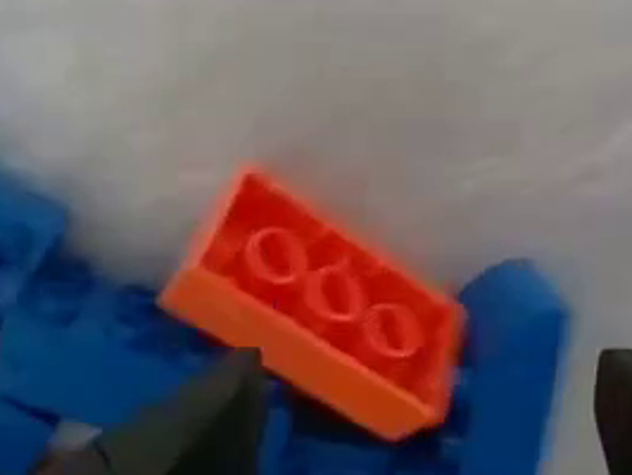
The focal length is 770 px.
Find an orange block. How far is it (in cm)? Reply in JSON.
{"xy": [319, 300], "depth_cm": 16.4}
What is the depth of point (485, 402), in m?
0.173
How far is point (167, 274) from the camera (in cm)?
19.1
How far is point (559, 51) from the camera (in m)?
0.178
